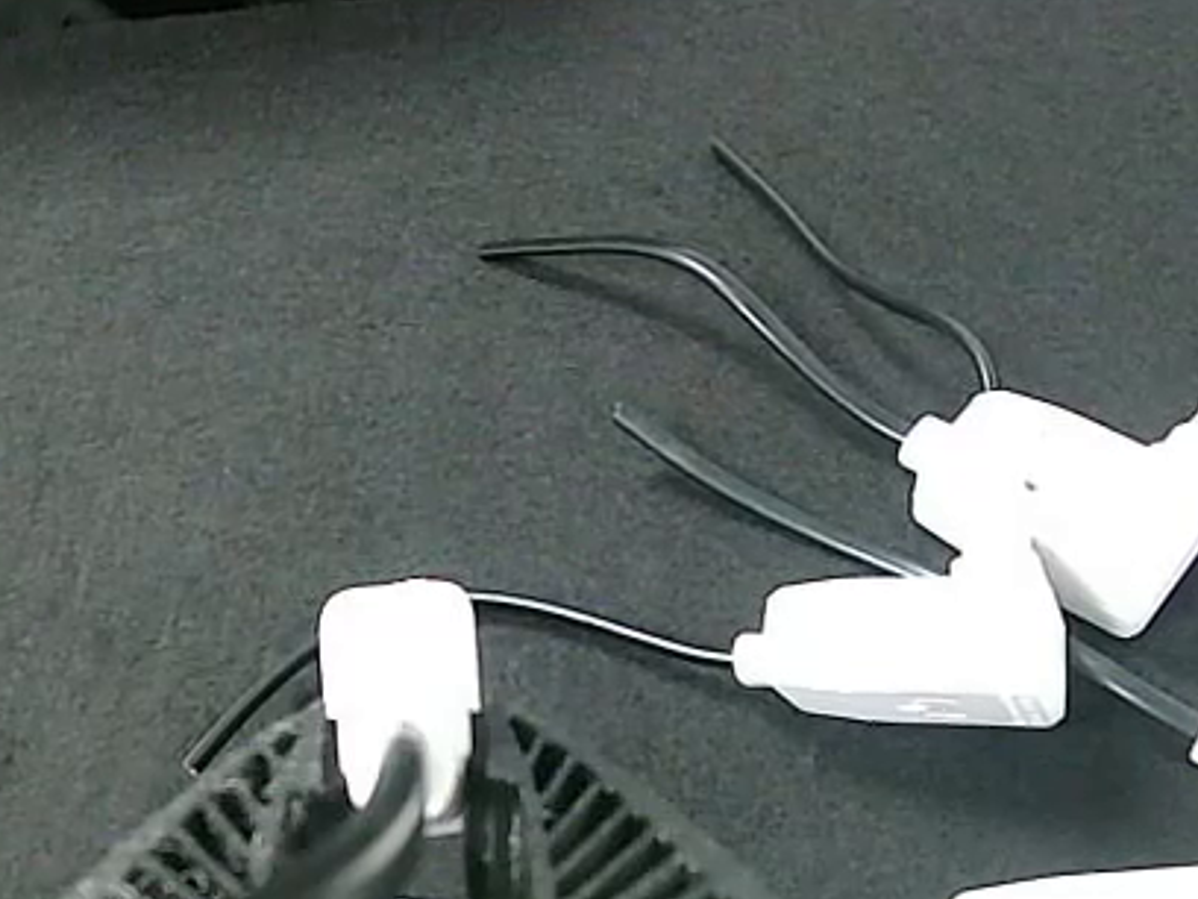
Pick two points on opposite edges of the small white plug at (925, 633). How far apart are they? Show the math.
Physical size ≈ 5.5 cm
Edge pixels: (750, 633), (1064, 633)
Size in the image = 1064 - 750 = 314 px
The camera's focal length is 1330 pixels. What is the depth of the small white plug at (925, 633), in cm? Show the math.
Distance = focal length · physical size / size in the image = 1330 · 5.5 / 314 = 23.3 cm
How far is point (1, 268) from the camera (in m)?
0.38
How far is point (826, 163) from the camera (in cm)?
32.6
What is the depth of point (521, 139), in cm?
35.6
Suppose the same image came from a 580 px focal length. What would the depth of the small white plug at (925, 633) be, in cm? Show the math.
Distance = focal length · physical size / size in the image = 580 · 5.5 / 314 = 10.2 cm
